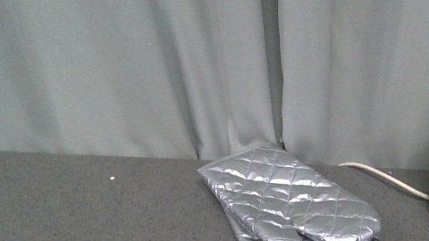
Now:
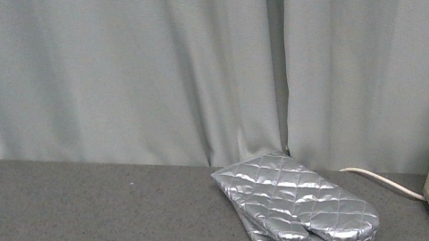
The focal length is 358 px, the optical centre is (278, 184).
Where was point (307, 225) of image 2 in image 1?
[301, 229]
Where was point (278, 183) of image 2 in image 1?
[270, 180]
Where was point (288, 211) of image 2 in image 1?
[280, 213]
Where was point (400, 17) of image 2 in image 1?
out of view
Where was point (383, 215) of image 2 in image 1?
[385, 216]
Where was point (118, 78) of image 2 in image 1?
[95, 62]
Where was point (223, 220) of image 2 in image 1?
[210, 221]
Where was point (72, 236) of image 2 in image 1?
[42, 238]
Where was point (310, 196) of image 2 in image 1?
[305, 196]
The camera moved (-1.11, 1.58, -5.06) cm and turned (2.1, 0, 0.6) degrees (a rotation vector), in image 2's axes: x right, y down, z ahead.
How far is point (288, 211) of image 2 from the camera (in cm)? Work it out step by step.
Match in image 1: (280, 213)
Lens distortion: small
Corrected for the turn = (280, 213) rotated by (-2.1, 0, -0.6) degrees = (280, 226)
Shift in y = 226 - 211 = 15 px
Pixels from centre = 226 - 184 = 42 px
Depth = (focal length * move down - pixels from centre * move ahead) / shift = (358 * 1.58 - 42 * (-5.06)) / 15 = (565.64 - (-212.52)) / 15 = 778.16 / 15 = 51.9 cm
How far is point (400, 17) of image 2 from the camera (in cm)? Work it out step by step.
Match in image 1: out of view, so can't triangulate
Depth by eye: about 53.0 cm
